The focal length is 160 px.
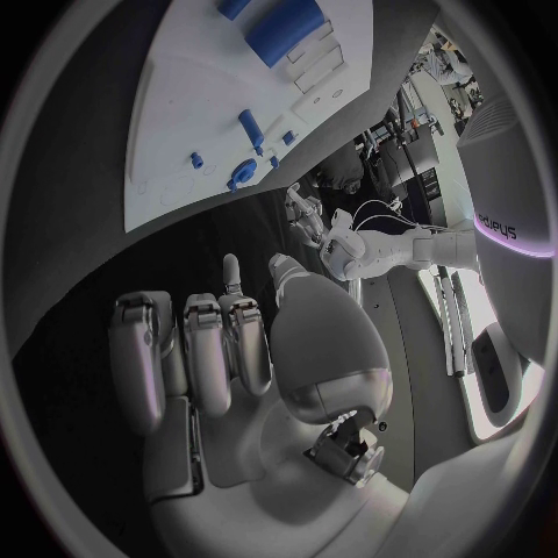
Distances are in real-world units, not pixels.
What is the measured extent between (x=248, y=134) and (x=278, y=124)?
0.105 m

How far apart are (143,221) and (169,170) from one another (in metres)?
0.109

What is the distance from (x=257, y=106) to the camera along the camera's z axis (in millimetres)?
146

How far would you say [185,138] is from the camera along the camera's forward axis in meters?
0.120

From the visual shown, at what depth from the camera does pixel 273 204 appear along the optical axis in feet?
3.532

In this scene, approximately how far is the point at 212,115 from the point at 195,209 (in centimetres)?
24.2

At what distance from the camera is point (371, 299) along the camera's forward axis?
6.810ft

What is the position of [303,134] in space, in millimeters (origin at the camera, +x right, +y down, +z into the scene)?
(68, -274, 306)

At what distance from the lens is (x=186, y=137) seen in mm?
120

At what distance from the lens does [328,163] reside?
1280 mm

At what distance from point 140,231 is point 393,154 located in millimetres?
1842

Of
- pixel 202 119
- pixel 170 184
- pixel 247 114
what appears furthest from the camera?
pixel 170 184

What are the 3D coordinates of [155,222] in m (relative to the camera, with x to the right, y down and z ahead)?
(-0.226, -0.084, 0.235)

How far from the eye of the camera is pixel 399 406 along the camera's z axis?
923mm

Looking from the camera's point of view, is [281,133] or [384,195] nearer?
[281,133]

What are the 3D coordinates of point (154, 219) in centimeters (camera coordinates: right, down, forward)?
(-21.8, -8.5, 22.2)

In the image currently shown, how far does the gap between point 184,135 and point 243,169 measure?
178 mm

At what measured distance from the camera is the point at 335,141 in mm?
507

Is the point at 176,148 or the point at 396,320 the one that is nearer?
the point at 176,148

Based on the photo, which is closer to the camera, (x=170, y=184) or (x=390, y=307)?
(x=170, y=184)

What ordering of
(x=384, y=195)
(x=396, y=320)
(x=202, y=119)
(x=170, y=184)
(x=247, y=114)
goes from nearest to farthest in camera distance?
(x=202, y=119)
(x=247, y=114)
(x=170, y=184)
(x=396, y=320)
(x=384, y=195)

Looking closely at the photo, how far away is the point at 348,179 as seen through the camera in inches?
51.87

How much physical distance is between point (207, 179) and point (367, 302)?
2406mm
